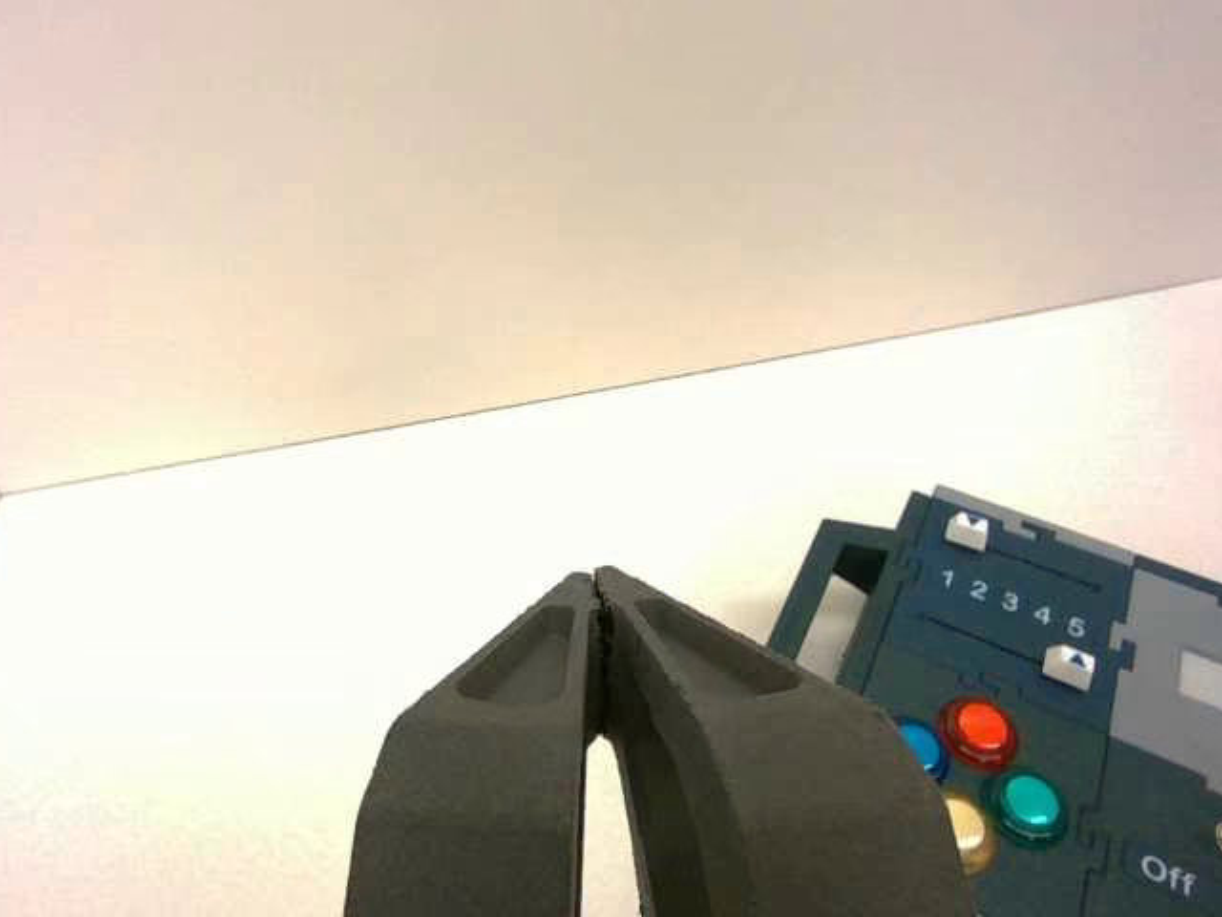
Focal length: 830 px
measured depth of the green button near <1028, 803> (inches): 13
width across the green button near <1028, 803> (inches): 1
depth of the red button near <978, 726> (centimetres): 35
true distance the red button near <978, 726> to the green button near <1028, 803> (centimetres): 3
